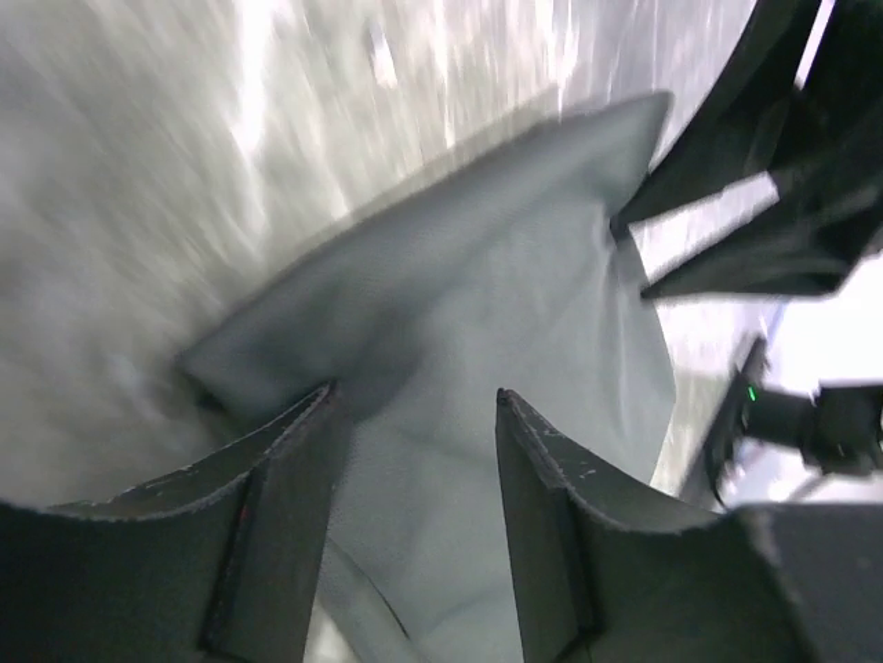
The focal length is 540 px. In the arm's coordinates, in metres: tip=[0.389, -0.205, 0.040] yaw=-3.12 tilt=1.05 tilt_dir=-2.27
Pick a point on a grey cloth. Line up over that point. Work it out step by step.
Grey cloth: pixel (491, 282)
Going straight down, the gripper lands at: (356, 382)
Offset right in the image: about 0.065 m
Offset up in the image: about 0.028 m
Image right, in the arm's axes = (cos(yaw), sin(yaw)) = (cos(-3.12), sin(-3.12)) = (-1.000, -0.022)
Image up, in the arm's axes = (-sin(yaw), cos(yaw)) = (0.022, -1.000)
Move = offset right * image right + offset up * image up = 0.065 * (-1.000, -0.022) + 0.028 * (0.022, -1.000) = (-0.064, -0.029) m
Target = tip + move = (0.389, -0.205) + (-0.064, -0.029) = (0.325, -0.234) m
Length of the move = sqrt((-0.064)^2 + (-0.029)^2) = 0.070 m
Lined up before the move (within 0.02 m)? 0.070 >= 0.02, so no
